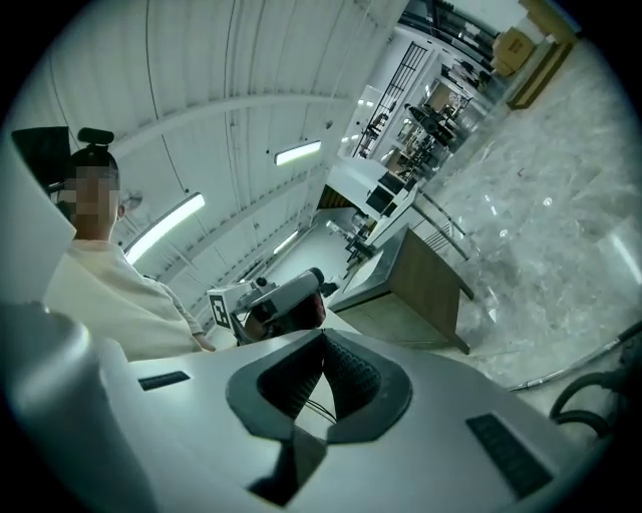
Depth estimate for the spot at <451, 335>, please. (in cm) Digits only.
60.8
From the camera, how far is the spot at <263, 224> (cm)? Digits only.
372.4
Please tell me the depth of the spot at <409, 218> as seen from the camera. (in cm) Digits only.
120.5
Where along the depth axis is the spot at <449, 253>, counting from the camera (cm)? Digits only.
136.2
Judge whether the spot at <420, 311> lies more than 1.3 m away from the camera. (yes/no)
no
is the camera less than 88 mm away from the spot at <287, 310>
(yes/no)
no
